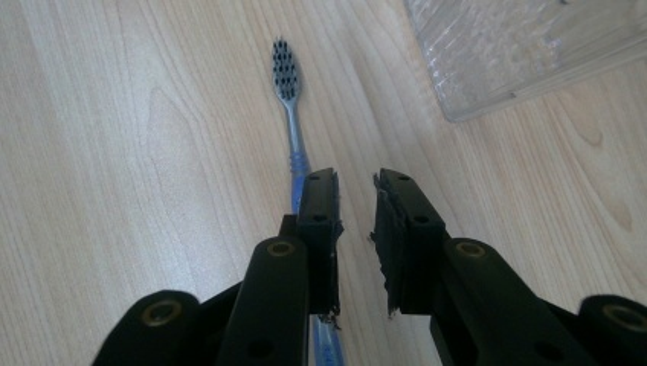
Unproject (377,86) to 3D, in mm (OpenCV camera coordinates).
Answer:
(29, -51, 176)

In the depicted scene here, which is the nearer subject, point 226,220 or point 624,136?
point 226,220

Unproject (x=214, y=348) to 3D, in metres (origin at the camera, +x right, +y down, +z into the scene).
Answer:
(-0.020, 0.031, 0.061)

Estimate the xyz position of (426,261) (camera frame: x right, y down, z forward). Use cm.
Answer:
(2.4, 1.9, 7.8)

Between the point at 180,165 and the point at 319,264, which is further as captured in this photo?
the point at 180,165

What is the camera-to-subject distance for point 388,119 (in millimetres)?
176

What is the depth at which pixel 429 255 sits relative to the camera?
77 mm

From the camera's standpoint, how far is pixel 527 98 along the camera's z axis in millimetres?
130

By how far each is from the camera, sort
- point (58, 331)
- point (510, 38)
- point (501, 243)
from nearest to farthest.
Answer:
point (510, 38) < point (58, 331) < point (501, 243)

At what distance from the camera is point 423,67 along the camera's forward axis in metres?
0.180

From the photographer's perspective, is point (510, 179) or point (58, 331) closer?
point (58, 331)

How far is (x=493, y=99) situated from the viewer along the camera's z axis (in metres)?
0.138

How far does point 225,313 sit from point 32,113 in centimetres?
15.8

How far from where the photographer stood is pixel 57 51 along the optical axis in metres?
0.158

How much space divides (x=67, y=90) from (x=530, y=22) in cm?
19.6

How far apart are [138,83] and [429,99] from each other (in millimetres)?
149

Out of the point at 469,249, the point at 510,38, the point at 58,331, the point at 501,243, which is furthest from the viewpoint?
the point at 501,243

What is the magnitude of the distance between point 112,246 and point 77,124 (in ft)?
0.200

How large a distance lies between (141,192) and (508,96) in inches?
6.60

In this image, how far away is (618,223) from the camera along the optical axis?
187 mm

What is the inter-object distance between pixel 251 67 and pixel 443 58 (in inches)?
3.77

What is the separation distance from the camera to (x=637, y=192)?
0.189m

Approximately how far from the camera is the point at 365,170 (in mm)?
173
